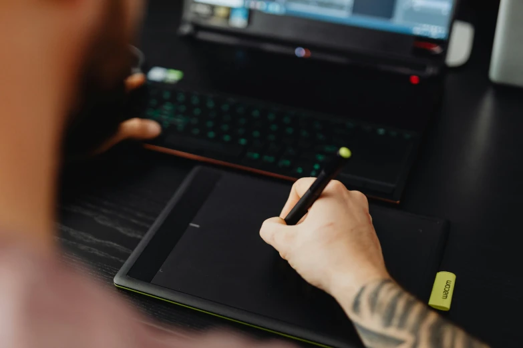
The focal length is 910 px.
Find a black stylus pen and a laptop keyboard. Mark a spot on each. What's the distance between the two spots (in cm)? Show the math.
Black stylus pen: at (318, 186), depth ≈ 89.4 cm
Laptop keyboard: at (280, 139), depth ≈ 104.7 cm
Difference in the image plane ≈ 6.2 cm
Depth difference = 104.7 − 89.4 = 15.3 cm
Straight-line distance = √(difference in the image plane² + depth difference²) = √(6.2² + 15.3²) = 16.5 cm
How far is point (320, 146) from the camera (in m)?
1.03
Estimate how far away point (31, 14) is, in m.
0.71
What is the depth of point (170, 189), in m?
1.01
